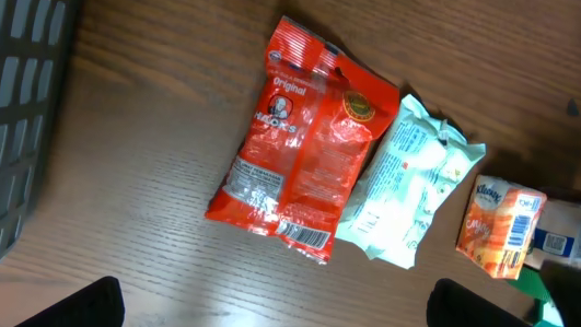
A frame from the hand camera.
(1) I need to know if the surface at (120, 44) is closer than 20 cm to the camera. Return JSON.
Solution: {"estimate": false}
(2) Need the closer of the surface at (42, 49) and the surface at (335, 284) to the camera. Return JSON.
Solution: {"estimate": "surface at (42, 49)"}
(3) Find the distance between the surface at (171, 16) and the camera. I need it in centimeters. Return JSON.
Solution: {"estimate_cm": 26.8}
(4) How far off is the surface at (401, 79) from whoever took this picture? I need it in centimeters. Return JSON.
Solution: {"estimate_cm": 30.0}
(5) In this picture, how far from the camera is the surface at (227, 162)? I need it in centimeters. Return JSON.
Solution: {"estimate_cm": 29.6}
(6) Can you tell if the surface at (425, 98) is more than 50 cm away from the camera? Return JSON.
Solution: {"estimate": false}
